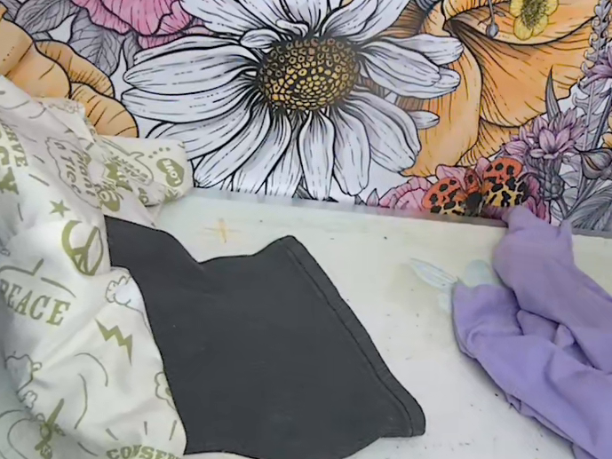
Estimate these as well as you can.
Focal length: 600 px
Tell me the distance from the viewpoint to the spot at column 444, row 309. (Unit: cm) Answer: 58.1 cm
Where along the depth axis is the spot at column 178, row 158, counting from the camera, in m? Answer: 0.622 m
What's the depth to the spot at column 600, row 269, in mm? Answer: 709 mm
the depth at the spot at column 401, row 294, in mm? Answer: 582 mm
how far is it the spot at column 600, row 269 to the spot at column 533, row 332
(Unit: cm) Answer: 23.7 cm
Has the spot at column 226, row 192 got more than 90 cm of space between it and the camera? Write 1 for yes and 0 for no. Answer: 0
